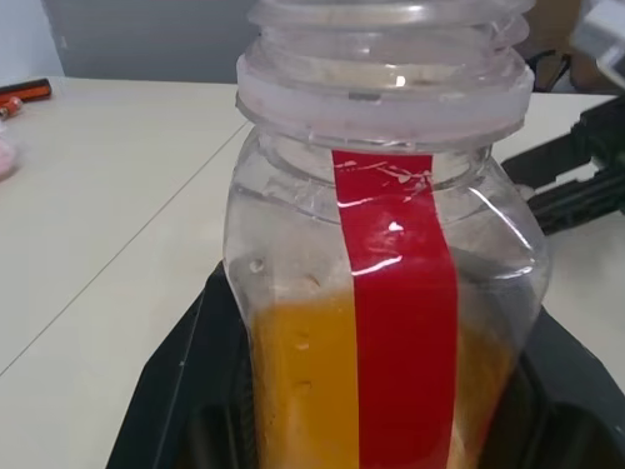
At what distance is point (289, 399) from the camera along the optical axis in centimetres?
6.3

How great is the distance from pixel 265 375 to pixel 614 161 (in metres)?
0.239

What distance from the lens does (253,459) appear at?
6.8 cm

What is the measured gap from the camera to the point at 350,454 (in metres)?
0.065

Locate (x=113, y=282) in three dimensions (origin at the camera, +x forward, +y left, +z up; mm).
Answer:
(307, 124, -30)

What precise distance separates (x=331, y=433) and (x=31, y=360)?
0.802ft

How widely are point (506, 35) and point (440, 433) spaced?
0.170 ft

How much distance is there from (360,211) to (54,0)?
85.0 centimetres

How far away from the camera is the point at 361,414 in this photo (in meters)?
0.062

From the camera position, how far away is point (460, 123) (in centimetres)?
6.2

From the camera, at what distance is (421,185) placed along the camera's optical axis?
0.210 ft

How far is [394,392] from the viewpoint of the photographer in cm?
6.1

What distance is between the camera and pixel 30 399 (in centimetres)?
23.5

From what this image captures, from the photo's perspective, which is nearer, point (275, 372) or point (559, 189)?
point (275, 372)

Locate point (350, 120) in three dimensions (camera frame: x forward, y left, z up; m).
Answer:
(0.062, -0.005, 0.014)

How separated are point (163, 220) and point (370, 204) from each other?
12.74 inches

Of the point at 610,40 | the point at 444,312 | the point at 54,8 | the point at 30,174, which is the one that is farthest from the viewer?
the point at 54,8

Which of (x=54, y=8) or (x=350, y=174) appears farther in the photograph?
(x=54, y=8)

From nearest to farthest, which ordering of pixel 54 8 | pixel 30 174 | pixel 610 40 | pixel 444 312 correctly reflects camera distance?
pixel 444 312 < pixel 610 40 < pixel 30 174 < pixel 54 8

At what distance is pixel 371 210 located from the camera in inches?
2.45

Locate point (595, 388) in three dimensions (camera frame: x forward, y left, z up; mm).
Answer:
(63, -36, -20)

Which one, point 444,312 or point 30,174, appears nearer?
point 444,312
